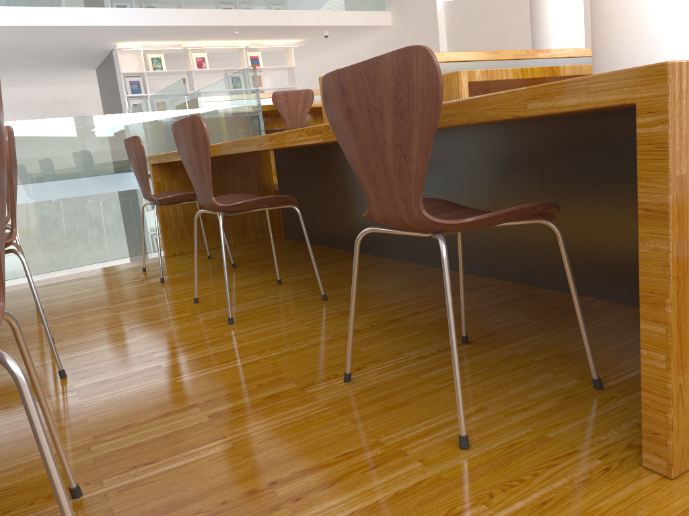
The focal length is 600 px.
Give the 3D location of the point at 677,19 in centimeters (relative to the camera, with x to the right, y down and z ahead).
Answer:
(100, -72, 179)

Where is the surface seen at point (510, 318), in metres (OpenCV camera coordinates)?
(0.48, 0.18, 1.73)

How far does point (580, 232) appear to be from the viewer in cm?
183

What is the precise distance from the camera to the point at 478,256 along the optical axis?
226 cm

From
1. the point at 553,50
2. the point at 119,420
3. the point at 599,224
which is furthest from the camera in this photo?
the point at 553,50

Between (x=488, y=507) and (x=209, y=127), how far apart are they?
326cm

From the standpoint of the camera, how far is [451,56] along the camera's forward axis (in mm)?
3062

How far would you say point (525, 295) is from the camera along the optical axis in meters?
1.94

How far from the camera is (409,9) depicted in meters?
9.12

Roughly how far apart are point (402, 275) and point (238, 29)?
722 cm

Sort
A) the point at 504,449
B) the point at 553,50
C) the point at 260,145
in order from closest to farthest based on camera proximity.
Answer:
1. the point at 504,449
2. the point at 260,145
3. the point at 553,50

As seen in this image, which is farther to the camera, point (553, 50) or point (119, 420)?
point (553, 50)

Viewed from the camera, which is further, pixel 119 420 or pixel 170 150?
pixel 170 150

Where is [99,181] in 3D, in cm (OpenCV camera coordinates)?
(-139, -43, 339)

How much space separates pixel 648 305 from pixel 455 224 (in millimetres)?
336

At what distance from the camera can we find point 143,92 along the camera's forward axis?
9.01 metres

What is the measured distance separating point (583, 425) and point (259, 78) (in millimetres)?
9576

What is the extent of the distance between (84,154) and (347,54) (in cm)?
851

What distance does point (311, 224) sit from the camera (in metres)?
3.45

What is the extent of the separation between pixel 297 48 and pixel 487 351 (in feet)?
33.4

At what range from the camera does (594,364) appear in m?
1.21

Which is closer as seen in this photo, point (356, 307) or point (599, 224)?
point (599, 224)

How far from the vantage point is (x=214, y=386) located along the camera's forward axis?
146 centimetres
